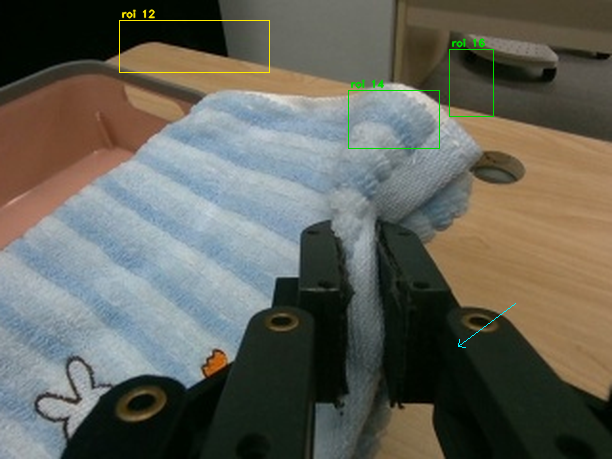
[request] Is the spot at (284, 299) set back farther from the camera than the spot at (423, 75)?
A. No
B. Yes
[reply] A
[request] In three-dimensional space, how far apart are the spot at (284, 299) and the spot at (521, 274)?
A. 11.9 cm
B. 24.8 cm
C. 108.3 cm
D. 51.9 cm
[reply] B
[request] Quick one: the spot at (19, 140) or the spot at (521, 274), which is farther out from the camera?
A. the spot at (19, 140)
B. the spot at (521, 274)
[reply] A
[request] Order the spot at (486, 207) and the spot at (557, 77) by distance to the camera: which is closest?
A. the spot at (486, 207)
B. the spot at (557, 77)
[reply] A
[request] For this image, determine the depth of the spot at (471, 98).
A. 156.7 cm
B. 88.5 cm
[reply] A
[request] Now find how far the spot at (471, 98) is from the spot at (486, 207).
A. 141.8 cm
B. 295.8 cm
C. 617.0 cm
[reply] A
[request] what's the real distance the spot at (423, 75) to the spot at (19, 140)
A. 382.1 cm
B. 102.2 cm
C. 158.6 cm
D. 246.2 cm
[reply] C
